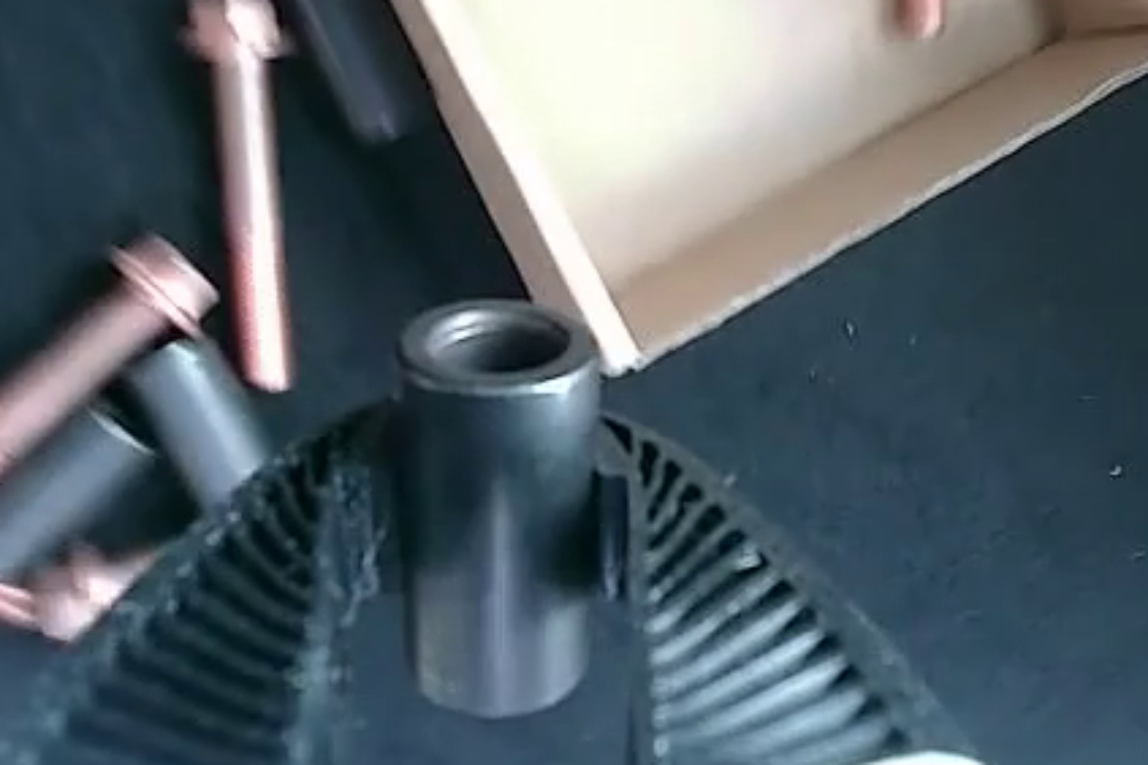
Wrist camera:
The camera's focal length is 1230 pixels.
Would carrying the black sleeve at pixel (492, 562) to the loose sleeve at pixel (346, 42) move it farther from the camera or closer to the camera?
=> farther
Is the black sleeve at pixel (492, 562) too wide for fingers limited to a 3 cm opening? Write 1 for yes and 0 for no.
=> 0
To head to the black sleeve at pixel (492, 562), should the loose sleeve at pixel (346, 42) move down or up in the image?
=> down
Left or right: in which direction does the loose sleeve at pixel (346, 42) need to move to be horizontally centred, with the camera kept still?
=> right
